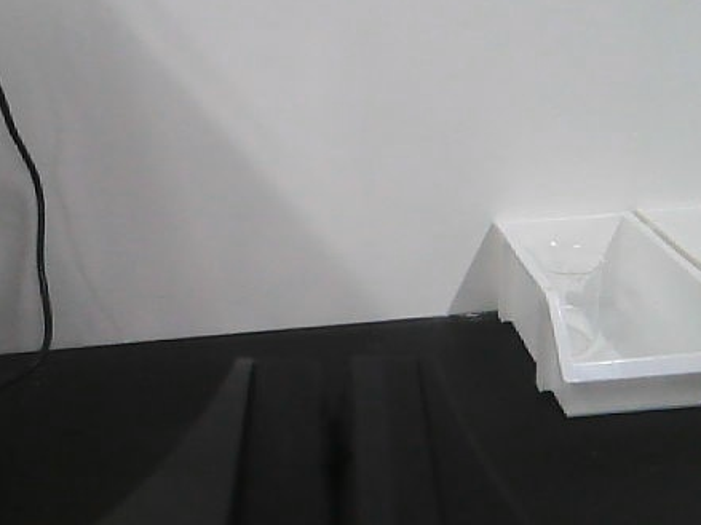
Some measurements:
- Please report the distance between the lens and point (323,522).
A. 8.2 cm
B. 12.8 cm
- A. 8.2 cm
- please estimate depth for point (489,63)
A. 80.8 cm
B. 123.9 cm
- A. 80.8 cm
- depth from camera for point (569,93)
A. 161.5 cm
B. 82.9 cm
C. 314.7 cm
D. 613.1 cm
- B. 82.9 cm
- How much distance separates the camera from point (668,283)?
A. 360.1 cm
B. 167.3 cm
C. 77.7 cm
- C. 77.7 cm
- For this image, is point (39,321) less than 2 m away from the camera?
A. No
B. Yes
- B. Yes
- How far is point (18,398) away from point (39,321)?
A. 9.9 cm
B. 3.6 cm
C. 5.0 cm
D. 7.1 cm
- A. 9.9 cm
